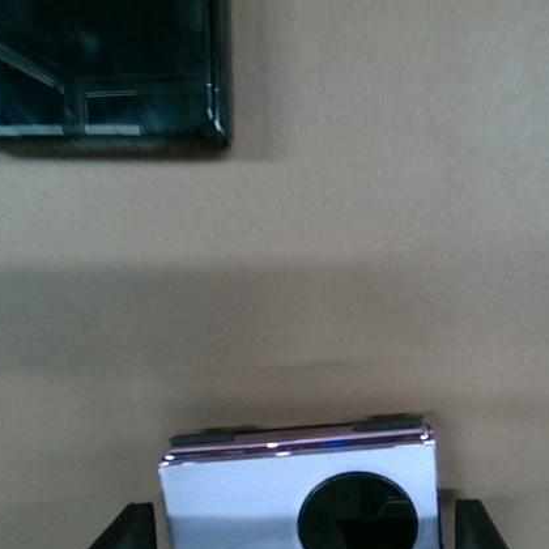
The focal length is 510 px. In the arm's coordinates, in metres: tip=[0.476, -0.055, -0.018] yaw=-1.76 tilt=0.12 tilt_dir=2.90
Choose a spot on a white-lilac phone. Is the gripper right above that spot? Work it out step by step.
White-lilac phone: pixel (245, 522)
Going straight down, the gripper lands at: (308, 510)
Gap right in the image: about -0.015 m
Gap up in the image: about 0.014 m, ignoring height (the point only appears below the landing spot because of the viewpoint)
Image right, in the arm's axes = (cos(yaw), sin(yaw)) = (cos(-1.76), sin(-1.76)) = (-0.188, -0.982)
Image up, in the arm's axes = (-sin(yaw), cos(yaw)) = (0.982, -0.188)
Move = gap right * image right + gap up * image up = -0.015 * (-0.188, -0.982) + 0.014 * (0.982, -0.188) = (0.017, 0.012) m
Goal = tip + move = (0.476, -0.055) + (0.017, 0.012) = (0.493, -0.043) m
Length of the move = sqrt(0.017^2 + 0.012^2) = 0.021 m
Lined up (within 0.02 m)? 0.021 >= 0.02, so no
